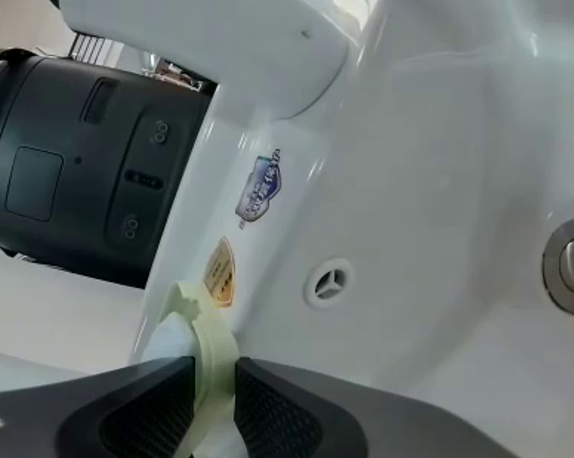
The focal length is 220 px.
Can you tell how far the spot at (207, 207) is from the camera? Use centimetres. 14.5cm
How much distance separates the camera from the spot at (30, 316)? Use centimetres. 17.8cm
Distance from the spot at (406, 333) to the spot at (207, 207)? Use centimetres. 15.0cm
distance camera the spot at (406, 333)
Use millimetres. 131mm
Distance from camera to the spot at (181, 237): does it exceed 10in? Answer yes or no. No
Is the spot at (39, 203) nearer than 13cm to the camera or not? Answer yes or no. No
